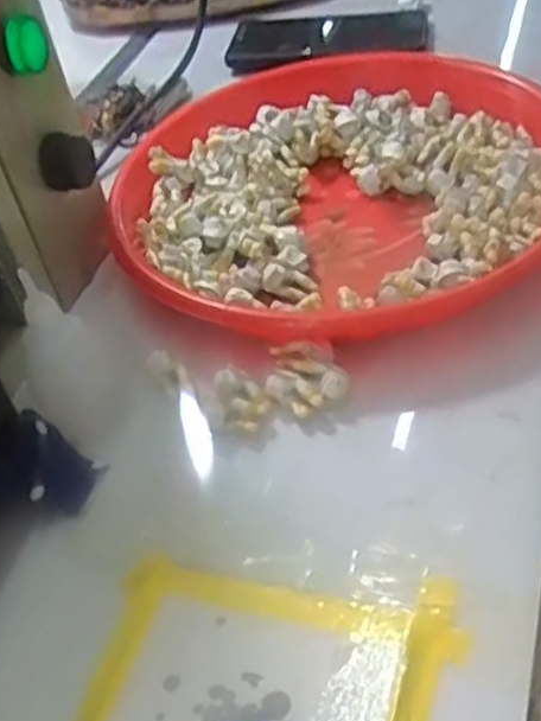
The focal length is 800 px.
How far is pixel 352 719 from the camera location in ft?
0.95

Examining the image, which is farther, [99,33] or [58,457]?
[99,33]

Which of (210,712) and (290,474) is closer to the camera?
(210,712)

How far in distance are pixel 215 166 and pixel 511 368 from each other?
26.5 cm

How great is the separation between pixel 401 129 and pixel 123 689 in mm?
413

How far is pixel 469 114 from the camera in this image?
0.59 metres

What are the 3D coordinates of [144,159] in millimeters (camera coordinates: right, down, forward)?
(-84, -133, 557)

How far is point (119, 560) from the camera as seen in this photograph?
0.36 meters

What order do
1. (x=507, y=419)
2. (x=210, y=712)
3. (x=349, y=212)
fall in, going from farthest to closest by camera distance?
(x=349, y=212), (x=507, y=419), (x=210, y=712)

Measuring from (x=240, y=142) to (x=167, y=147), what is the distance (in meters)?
0.05

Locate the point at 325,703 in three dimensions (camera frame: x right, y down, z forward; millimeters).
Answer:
(21, 131, 295)

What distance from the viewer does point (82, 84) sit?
722 mm

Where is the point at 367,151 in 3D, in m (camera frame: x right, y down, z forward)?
(0.065, -0.139, 0.557)

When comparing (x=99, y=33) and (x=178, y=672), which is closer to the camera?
(x=178, y=672)

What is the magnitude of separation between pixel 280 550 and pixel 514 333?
0.575ft

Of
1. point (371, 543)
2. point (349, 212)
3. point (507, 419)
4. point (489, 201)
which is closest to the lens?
point (371, 543)

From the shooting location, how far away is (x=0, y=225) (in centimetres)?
43.7

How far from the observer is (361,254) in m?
0.50

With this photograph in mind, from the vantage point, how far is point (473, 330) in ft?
1.40

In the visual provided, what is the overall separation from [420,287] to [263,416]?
4.54 inches

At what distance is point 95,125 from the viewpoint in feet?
2.15

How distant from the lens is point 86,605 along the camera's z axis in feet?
1.13

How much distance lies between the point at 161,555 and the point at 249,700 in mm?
82
